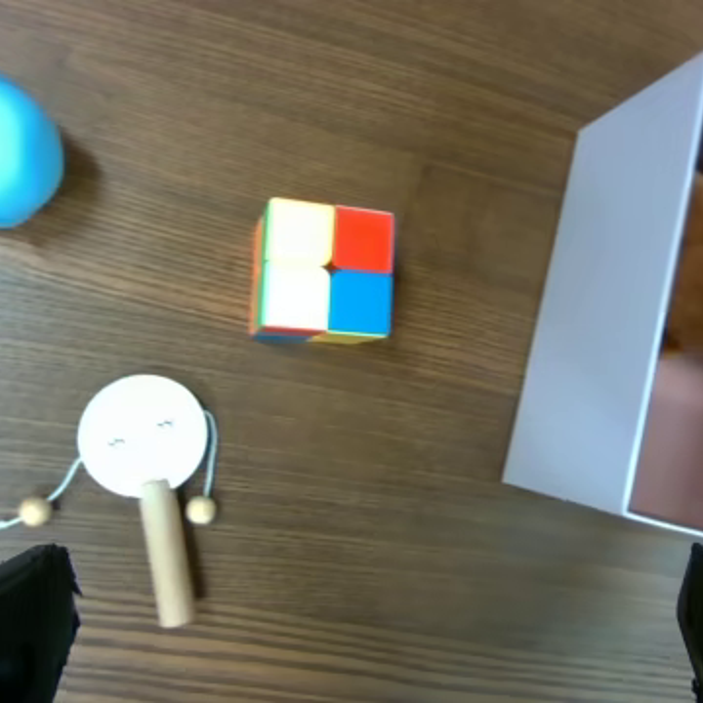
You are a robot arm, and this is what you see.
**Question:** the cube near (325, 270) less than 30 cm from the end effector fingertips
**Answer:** yes

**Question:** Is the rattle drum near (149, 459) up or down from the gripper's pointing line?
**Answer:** down

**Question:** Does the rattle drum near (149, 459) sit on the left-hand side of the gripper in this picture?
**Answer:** yes

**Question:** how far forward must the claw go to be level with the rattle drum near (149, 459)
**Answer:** roughly 14.3 cm

